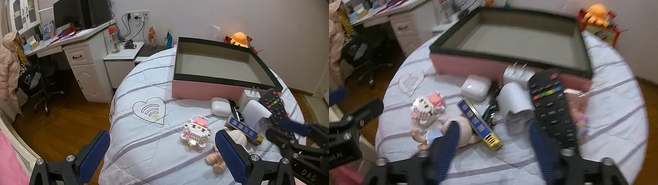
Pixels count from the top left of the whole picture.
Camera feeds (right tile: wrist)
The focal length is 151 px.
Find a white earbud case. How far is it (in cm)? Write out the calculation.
Position in the image: (475, 88)
Opposite edges: (462, 84), (488, 93)
Span in the image = sqrt((488 - 462)^2 + (93 - 84)^2) = 28 px
Actual span: about 4.2 cm
Depth = focal length * actual span / span in the image = 151 * 4.2 / 28 = 22.7 cm
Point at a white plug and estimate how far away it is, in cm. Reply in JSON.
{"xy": [515, 75], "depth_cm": 20.5}
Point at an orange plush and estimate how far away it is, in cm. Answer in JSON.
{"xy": [597, 13], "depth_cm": 77.3}
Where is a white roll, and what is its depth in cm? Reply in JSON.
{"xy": [515, 108], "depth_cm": 16.6}
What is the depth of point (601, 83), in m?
0.237
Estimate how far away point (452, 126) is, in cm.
10.9
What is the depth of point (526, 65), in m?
0.209
